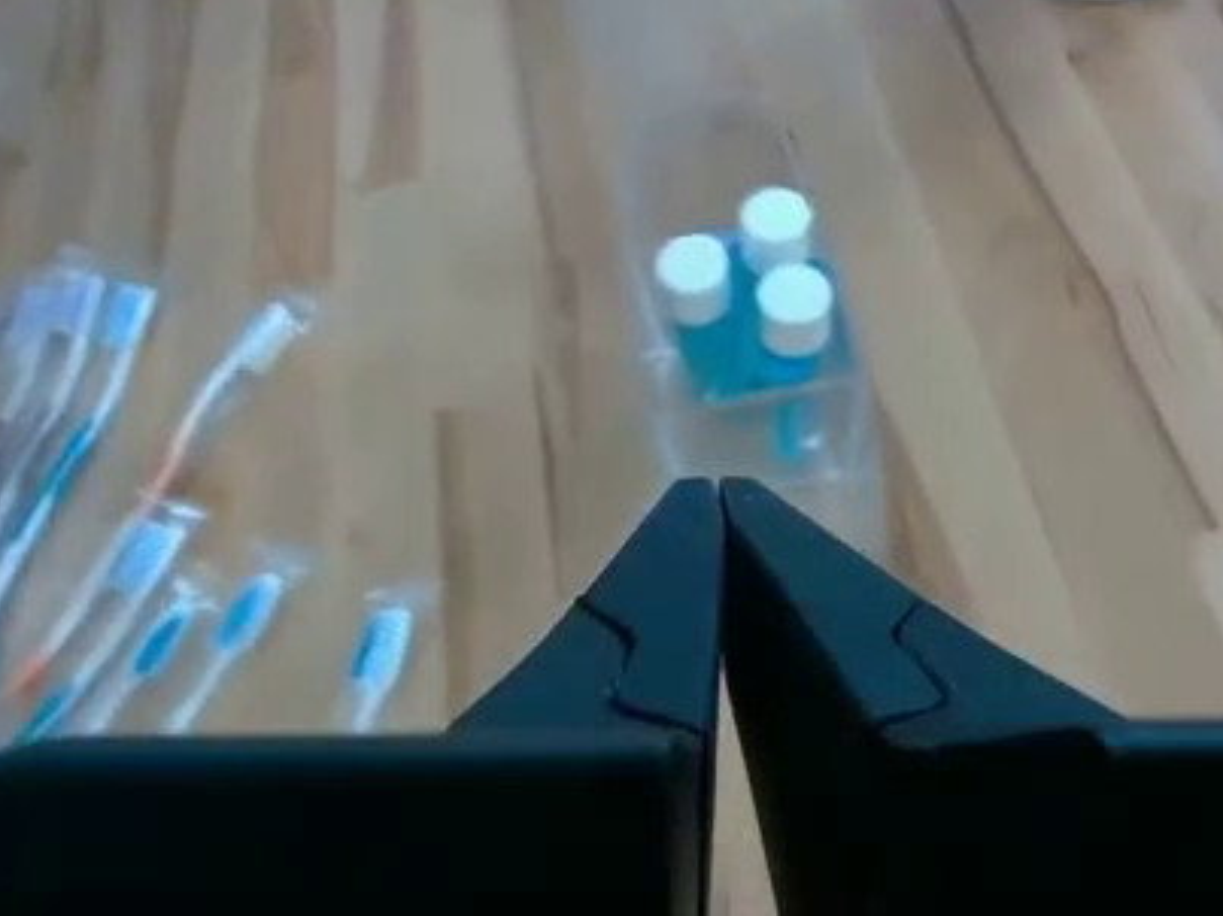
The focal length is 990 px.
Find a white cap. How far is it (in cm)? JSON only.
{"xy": [796, 289], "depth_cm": 30.7}
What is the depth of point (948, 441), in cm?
37.5
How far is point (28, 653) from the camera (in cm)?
38.4
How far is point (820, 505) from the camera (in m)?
0.37
